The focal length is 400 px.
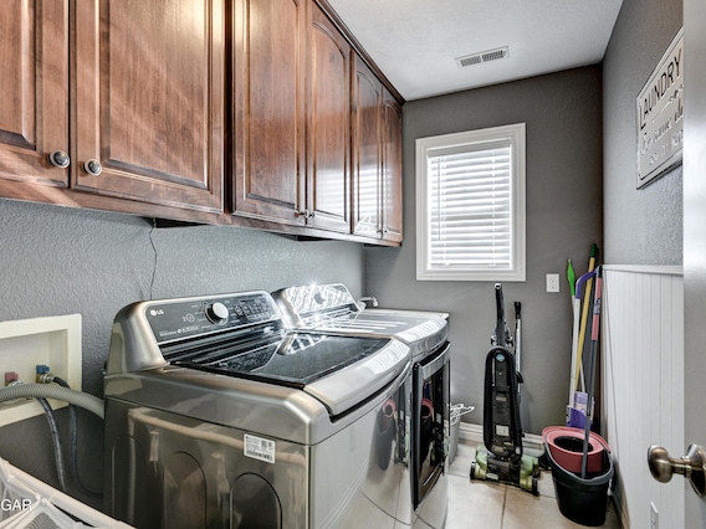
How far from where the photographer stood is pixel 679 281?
116 cm

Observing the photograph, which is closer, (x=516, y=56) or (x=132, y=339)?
(x=132, y=339)

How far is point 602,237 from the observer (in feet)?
8.23

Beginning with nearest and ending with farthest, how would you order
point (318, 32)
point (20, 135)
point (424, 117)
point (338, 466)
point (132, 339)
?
point (20, 135)
point (338, 466)
point (132, 339)
point (318, 32)
point (424, 117)

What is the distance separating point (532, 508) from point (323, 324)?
1442 mm

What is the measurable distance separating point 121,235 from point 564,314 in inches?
99.9

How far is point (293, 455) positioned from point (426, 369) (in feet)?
2.81

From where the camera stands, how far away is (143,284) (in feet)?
4.34

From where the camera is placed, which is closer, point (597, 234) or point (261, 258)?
point (261, 258)

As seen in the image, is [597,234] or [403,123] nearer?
[597,234]

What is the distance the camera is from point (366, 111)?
231 cm

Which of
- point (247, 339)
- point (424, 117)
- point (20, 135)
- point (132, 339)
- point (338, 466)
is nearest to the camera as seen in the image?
point (20, 135)

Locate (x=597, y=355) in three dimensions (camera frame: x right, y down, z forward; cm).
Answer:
(149, 56, 248)

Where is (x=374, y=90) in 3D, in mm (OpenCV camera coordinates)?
(131, -1081, 2456)

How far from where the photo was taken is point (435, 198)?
9.68 feet

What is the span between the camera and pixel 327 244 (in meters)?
2.54

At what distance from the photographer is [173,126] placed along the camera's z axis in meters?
1.04

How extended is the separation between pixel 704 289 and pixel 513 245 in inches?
86.1

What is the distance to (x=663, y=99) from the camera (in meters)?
1.34

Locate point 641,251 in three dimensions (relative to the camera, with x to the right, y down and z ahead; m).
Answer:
(1.18, -0.05, 1.67)

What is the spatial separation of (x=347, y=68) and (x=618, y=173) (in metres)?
1.50

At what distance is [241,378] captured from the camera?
94 centimetres

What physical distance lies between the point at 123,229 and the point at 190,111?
0.46 metres
